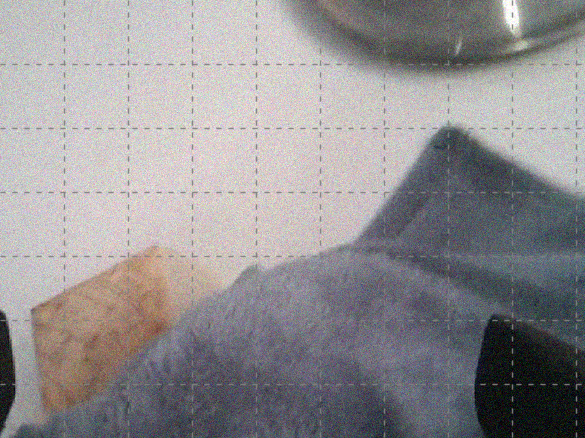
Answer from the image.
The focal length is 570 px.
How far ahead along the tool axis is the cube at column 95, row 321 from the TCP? 151 mm
